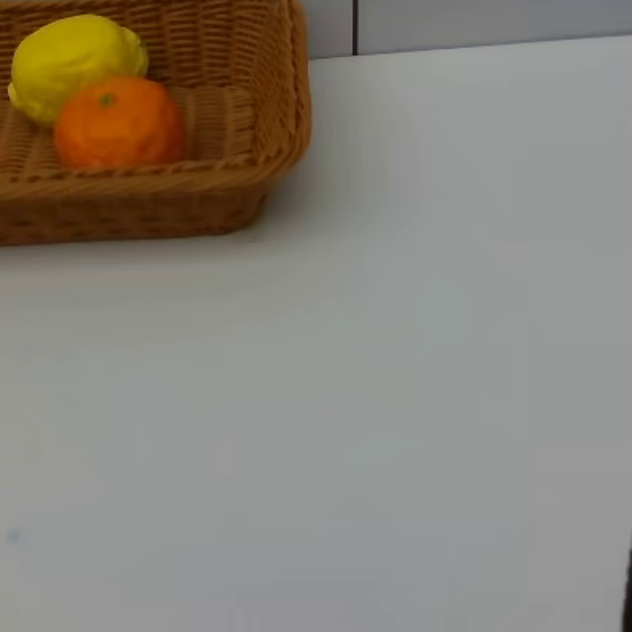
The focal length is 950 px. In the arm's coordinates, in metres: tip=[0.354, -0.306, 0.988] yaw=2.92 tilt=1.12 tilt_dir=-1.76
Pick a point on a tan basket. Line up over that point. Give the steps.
Tan basket: pixel (30, 207)
Spot straight below the gripper: below the image
Error right in the image ~ -0.126 m
Error up in the image ~ 0.349 m
Image right, in the arm's axes = (cos(yaw), sin(yaw)) = (cos(2.92), sin(2.92)) = (-0.976, 0.220)
Image up, in the arm's axes = (-sin(yaw), cos(yaw)) = (-0.220, -0.976)
Move = error right * image right + error up * image up = -0.126 * (-0.976, 0.220) + 0.349 * (-0.220, -0.976) = (0.046, -0.368) m
Goal = tip + move = (0.354, -0.306) + (0.046, -0.368) = (0.400, -0.674) m
Distance to move = sqrt(0.046**2 + (-0.368)**2) = 0.371 m
Lined up before the move (within 0.02 m)? 0.371 >= 0.02, so no
